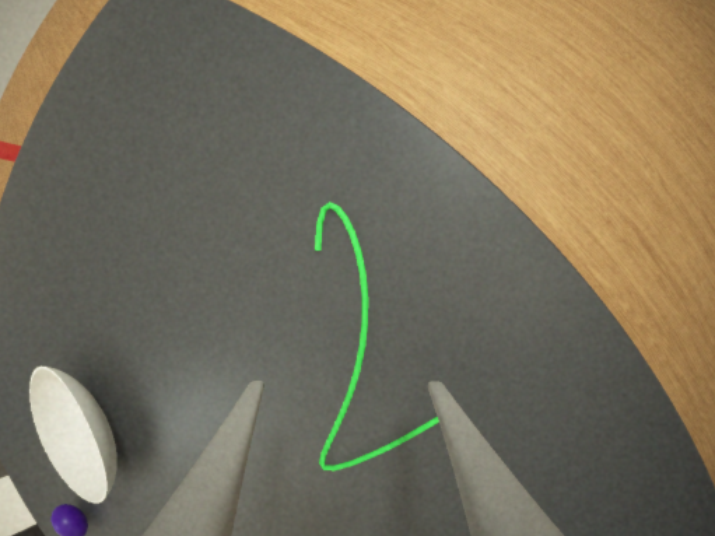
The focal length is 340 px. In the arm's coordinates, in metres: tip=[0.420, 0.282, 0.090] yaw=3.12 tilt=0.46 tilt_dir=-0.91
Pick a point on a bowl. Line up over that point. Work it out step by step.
Bowl: at (73, 433)
Where the gripper would land: (374, 350)
Gap right in the picture ~ -0.392 m
Gap up in the picture ~ -0.182 m
Picture right, in the arm's axes = (cos(yaw), sin(yaw)) = (cos(3.12), sin(3.12)) = (-1.000, 0.022)
Picture up, in the arm's axes = (-sin(yaw), cos(yaw)) = (-0.022, -1.000)
Move = gap right * picture right + gap up * picture up = -0.392 * (-1.000, 0.022) + (-0.182) * (-0.022, -1.000) = (0.396, 0.173) m
New position = tip + move = (0.420, 0.282) + (0.396, 0.173) = (0.816, 0.455) m
Length of the move = sqrt(0.396**2 + 0.173**2) = 0.432 m
Lined up to begin with (within 0.02 m)? 0.432 >= 0.02, so no
